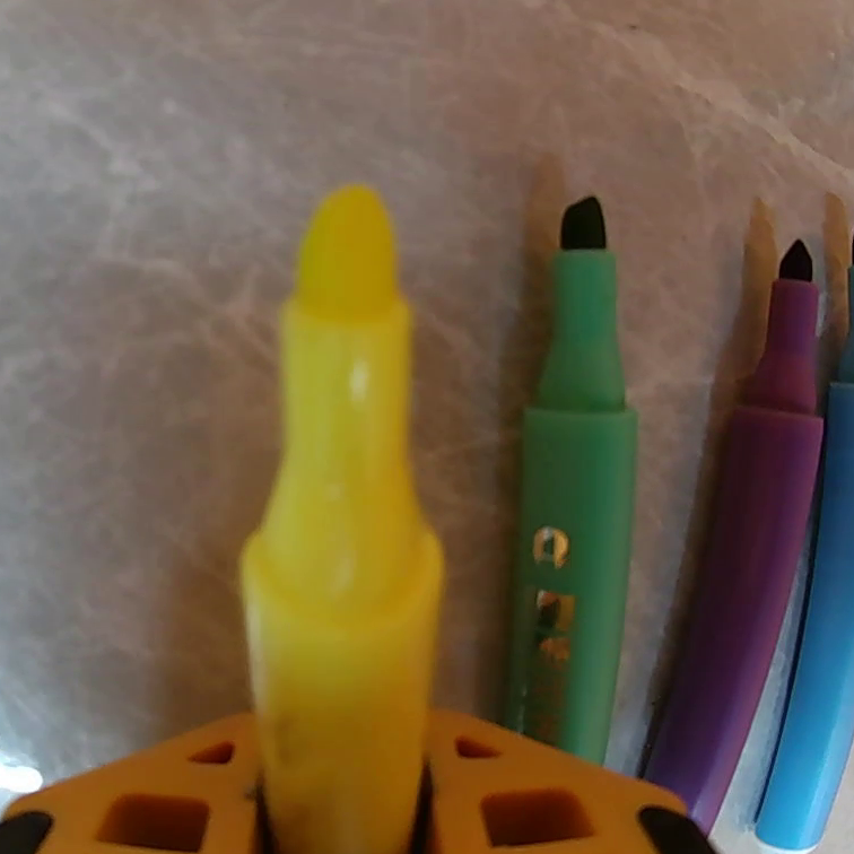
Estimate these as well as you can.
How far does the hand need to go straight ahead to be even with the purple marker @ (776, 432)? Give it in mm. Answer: 20 millimetres
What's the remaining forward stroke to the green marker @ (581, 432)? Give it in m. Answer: 0.015 metres
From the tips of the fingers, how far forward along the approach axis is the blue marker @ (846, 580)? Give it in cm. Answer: 0.9 centimetres
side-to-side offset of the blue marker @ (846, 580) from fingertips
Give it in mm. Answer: 82 millimetres right
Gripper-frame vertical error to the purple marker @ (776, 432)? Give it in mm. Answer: 30 millimetres up
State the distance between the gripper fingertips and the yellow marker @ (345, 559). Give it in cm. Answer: 4.1 centimetres
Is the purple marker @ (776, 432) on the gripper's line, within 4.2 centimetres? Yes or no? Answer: no
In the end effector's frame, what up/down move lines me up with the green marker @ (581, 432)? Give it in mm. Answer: 35 millimetres up
